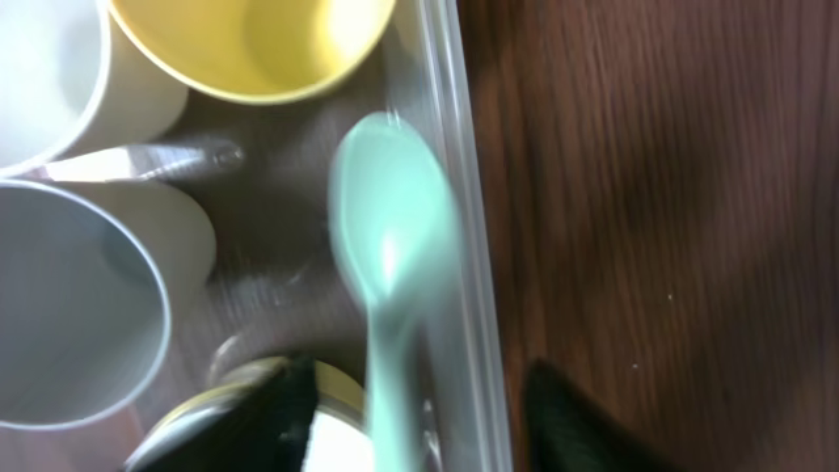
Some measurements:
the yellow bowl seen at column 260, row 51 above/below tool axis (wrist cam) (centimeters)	6.7 up
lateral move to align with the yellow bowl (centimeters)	6.7 to the left
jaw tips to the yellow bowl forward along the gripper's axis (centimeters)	12.3
